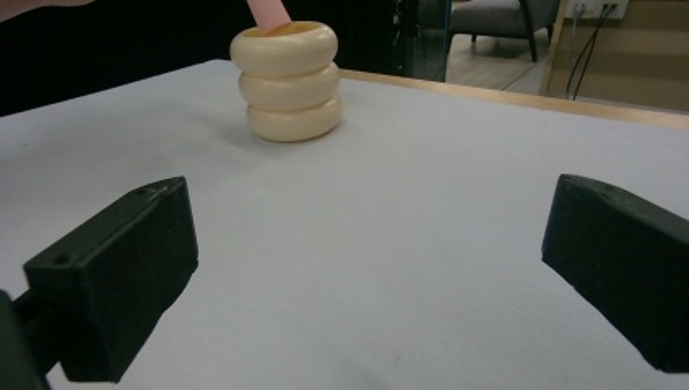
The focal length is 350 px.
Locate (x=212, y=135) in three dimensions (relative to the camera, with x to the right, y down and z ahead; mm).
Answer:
(-144, -64, 385)

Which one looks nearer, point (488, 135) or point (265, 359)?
point (265, 359)

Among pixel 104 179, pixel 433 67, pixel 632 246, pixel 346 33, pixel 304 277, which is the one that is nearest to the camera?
pixel 632 246

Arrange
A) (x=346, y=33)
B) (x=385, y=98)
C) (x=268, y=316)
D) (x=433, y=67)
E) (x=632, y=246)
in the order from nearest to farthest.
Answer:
(x=632, y=246)
(x=268, y=316)
(x=385, y=98)
(x=346, y=33)
(x=433, y=67)

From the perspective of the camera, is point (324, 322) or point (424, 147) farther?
point (424, 147)

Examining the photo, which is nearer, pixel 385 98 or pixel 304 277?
pixel 304 277

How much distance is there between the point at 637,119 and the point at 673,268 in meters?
0.423

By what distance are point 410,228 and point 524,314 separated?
0.084m

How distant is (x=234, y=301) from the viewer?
0.194 meters

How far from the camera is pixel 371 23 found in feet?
4.782

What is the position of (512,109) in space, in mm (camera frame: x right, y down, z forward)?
(186, -94, 387)

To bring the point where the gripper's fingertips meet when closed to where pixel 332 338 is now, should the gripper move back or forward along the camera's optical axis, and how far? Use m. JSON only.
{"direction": "forward", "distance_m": 0.058}

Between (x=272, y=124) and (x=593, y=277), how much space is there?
30.6 cm

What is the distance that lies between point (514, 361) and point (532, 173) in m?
0.170

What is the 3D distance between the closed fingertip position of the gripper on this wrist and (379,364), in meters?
0.083

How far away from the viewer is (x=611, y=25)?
3.869 ft

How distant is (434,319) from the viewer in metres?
0.174

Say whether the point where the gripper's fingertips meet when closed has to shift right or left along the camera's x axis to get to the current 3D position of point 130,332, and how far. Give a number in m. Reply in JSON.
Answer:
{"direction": "left", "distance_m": 0.047}

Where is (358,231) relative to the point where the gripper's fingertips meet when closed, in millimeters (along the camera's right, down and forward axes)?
(1, 18, 122)

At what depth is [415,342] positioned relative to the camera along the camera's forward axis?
165mm

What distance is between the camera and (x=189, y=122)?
0.425 meters

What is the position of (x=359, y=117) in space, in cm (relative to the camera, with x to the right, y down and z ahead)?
(1.8, -8.7, 39.9)

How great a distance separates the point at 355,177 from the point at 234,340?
15.8cm

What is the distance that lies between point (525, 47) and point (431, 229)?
152.90 inches

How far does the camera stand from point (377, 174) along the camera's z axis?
293mm

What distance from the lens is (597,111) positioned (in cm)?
41.0

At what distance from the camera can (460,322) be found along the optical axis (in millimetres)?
172
